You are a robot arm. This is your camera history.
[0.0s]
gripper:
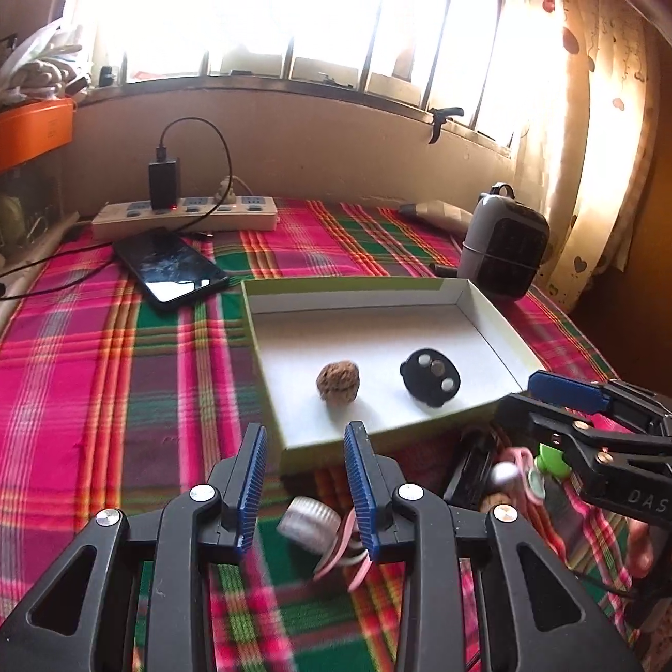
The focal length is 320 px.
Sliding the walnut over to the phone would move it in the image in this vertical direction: up.
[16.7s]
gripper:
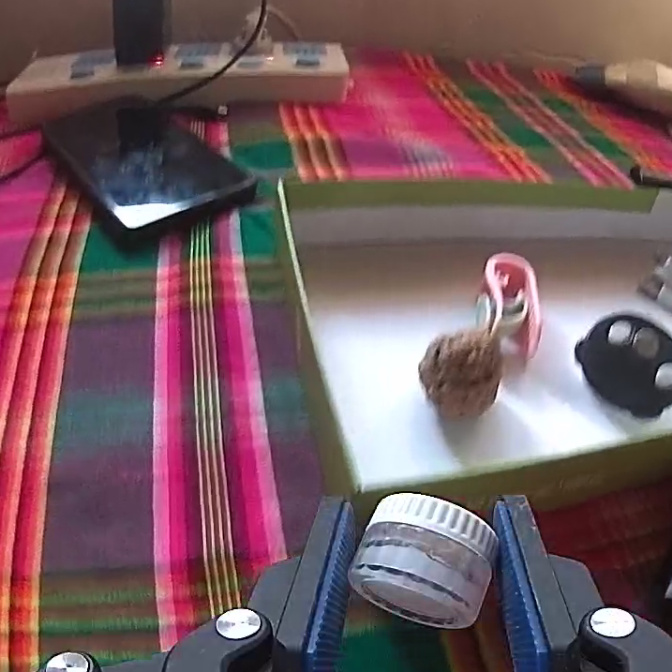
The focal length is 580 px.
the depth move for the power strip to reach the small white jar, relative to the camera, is closer
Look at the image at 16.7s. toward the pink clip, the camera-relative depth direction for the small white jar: farther
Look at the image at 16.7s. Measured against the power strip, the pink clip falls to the right in the image.
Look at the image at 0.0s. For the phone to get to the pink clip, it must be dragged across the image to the right.
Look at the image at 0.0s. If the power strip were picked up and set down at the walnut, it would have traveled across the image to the right.
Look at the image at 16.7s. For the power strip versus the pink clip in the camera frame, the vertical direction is up.
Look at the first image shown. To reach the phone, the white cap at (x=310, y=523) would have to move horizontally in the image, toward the left.
